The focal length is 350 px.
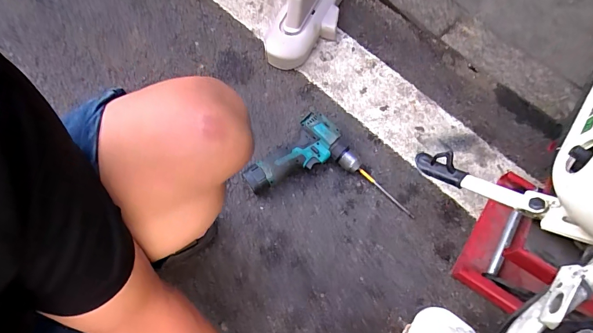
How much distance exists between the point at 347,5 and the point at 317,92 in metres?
0.251

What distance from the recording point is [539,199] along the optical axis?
45.5 centimetres

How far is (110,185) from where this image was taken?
0.974ft

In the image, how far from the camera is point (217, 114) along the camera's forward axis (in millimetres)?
286

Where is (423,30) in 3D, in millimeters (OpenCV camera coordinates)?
(302, -323, 835)

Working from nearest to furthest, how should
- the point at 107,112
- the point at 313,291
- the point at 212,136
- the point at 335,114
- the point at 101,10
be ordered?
1. the point at 212,136
2. the point at 107,112
3. the point at 313,291
4. the point at 335,114
5. the point at 101,10

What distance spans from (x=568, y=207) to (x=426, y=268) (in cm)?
29.2

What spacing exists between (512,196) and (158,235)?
1.498ft

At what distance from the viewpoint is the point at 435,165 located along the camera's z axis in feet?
1.872

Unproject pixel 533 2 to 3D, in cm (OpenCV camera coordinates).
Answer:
(57.5, -39.8, 85.4)

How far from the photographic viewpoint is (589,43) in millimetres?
879

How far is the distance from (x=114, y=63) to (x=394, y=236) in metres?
0.689

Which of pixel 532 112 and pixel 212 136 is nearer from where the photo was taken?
pixel 212 136

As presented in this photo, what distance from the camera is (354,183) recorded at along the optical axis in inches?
27.32

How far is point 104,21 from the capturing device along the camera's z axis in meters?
0.811

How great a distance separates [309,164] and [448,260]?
310mm

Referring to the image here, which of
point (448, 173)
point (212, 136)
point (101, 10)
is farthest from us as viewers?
point (101, 10)

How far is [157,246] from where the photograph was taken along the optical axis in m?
0.327

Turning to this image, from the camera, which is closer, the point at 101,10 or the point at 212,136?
the point at 212,136

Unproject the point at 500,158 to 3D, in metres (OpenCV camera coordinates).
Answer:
(0.417, -0.016, 0.721)

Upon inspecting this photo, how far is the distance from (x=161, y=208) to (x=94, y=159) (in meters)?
0.065

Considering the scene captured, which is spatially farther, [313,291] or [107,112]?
[313,291]

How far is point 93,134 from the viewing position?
29.3cm
